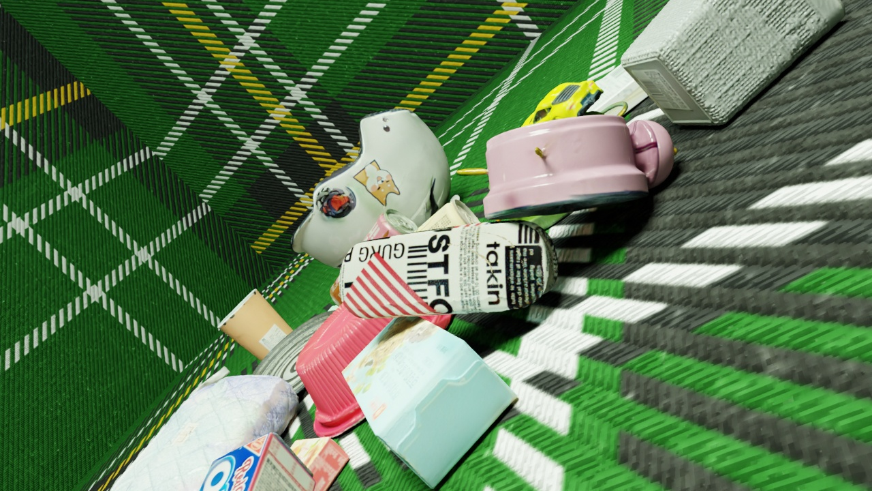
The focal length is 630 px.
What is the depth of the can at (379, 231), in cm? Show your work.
Opposite edges: (329, 293), (407, 217)
Physical size ~ 14.7 cm
Size in the image = sqrt((407 - 329)**2 + (293 - 217)**2) = 109 px
Distance = focal length * physical size / size in the image = 630 * 14.7 / 109 = 85.0 cm
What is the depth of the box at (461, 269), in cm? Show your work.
Opposite edges: (338, 277), (557, 265)
Physical size ~ 16.7 cm
Size in the image = sqrt((557 - 338)**2 + (277 - 265)**2) = 219 px
Distance = focal length * physical size / size in the image = 630 * 16.7 / 219 = 48.0 cm
